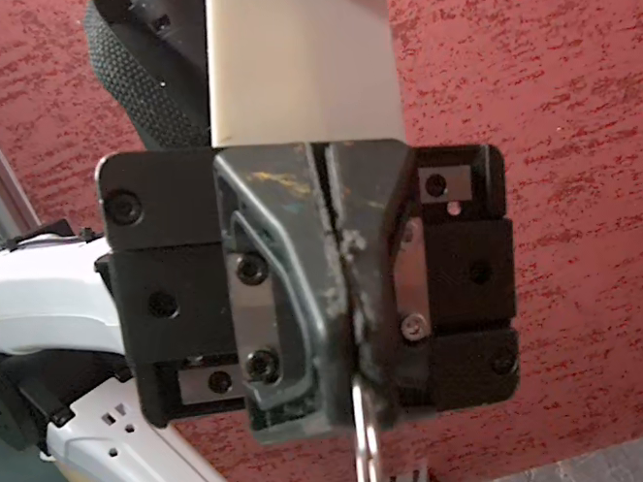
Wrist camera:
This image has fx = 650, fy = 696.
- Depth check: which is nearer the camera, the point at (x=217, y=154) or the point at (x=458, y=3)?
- The point at (x=217, y=154), I think.
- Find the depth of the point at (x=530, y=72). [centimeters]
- Roughly 61.8 cm.
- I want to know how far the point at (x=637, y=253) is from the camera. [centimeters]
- 64.4 cm from the camera.
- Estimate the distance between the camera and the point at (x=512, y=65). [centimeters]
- Approximately 61.9 cm.
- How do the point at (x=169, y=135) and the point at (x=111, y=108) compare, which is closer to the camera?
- Looks like the point at (x=169, y=135).
